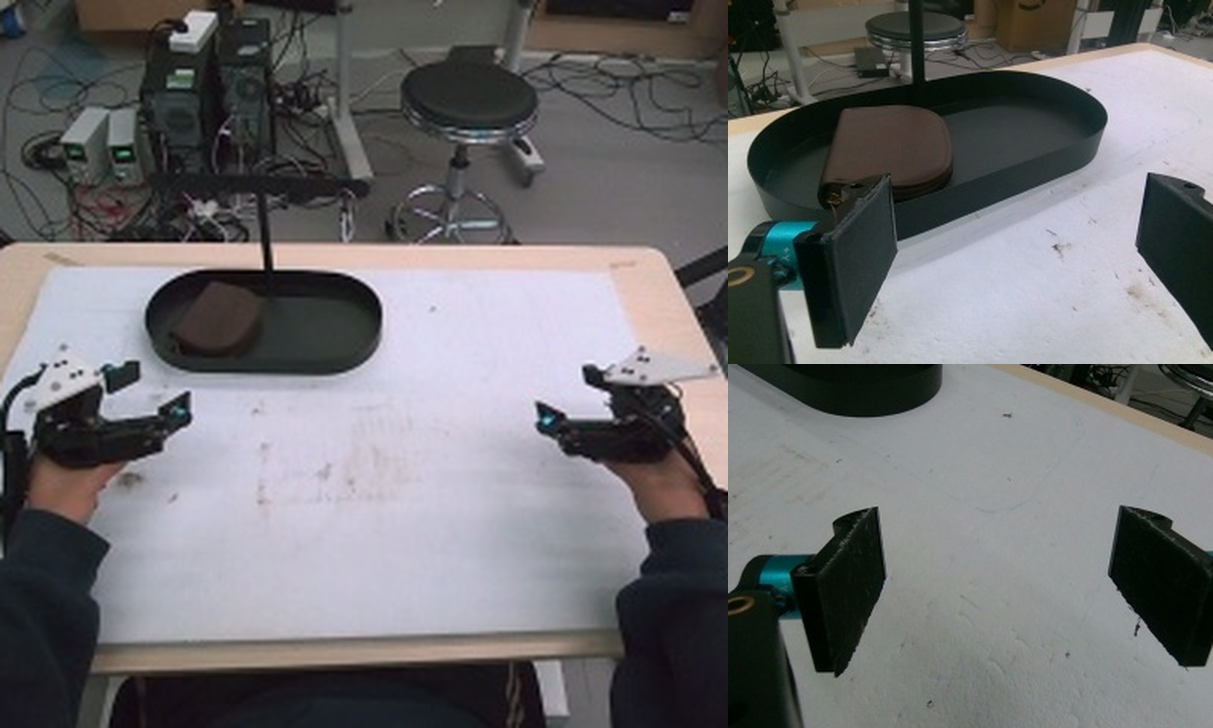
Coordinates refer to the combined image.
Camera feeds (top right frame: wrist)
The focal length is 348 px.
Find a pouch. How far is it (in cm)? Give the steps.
Location: (889, 152)
Edge pixels: (827, 157), (951, 151)
Size in the image = √((951 - 827)² + (157 - 151)²) = 124 px
Real size ≈ 8.5 cm
Distance from the camera = focal length · real size / size in the image = 348 · 8.5 / 124 = 23.9 cm
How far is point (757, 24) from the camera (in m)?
2.086
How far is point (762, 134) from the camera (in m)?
0.243
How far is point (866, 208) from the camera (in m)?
0.085
